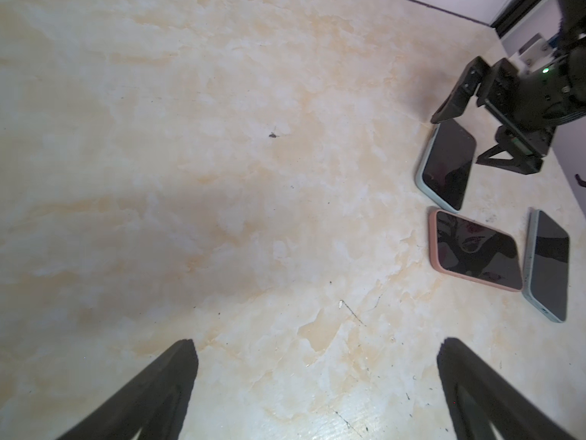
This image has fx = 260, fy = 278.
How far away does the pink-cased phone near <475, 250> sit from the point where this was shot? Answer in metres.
About 0.311 m.

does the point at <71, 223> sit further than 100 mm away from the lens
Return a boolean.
True

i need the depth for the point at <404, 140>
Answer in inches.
About 13.5 in.

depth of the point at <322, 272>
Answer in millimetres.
About 254 mm.

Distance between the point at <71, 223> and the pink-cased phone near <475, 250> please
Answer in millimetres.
About 416 mm.

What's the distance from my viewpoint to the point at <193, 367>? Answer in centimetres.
About 10.2 cm.

